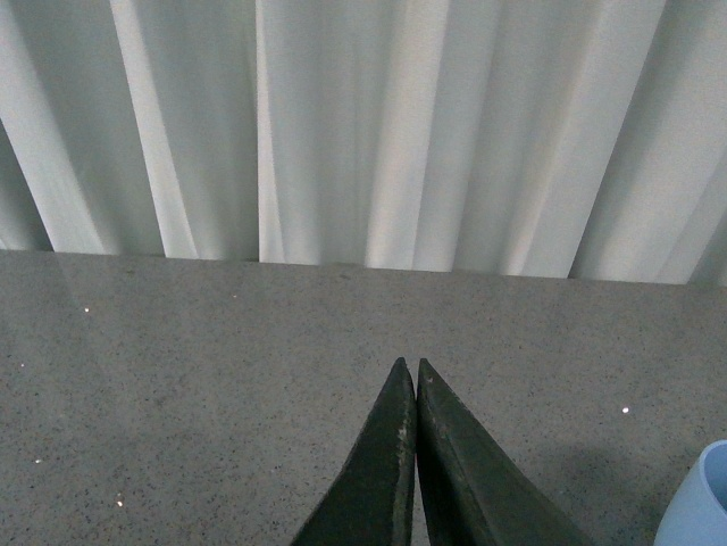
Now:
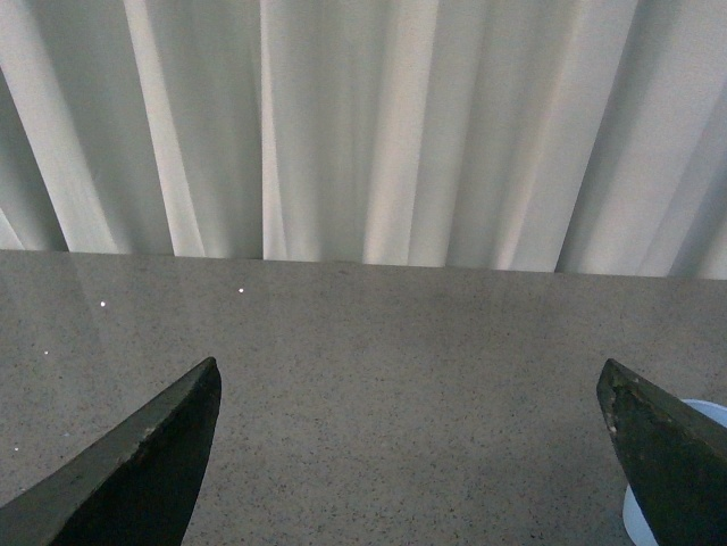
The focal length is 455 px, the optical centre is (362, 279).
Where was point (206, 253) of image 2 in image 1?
[198, 254]
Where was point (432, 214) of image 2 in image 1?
[439, 216]
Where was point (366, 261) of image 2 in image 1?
[368, 264]
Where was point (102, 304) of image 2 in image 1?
[86, 310]
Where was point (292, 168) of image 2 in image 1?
[290, 166]
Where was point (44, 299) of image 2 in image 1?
[25, 304]
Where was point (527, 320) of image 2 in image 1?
[540, 331]
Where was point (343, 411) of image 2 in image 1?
[342, 435]
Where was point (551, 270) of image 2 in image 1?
[564, 275]
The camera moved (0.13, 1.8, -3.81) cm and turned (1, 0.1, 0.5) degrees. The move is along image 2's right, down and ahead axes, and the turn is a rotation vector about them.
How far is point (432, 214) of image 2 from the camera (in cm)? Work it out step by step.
Same point in image 1: (439, 216)
Lens distortion: small
Corrected for the turn = (439, 216) rotated by (-1, -0.1, -0.5) degrees = (437, 223)
Disparity in y = 223 − 214 = 9 px, too small to triangulate
Estimated depth ≈ 63.9 cm
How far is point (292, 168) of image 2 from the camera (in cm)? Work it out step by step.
Same point in image 1: (290, 166)
Lens distortion: small
Corrected for the turn = (290, 166) rotated by (-1, -0.1, -0.5) degrees = (289, 175)
Disparity in y = 175 − 168 = 7 px, too small to triangulate
Estimated depth ≈ 59.0 cm
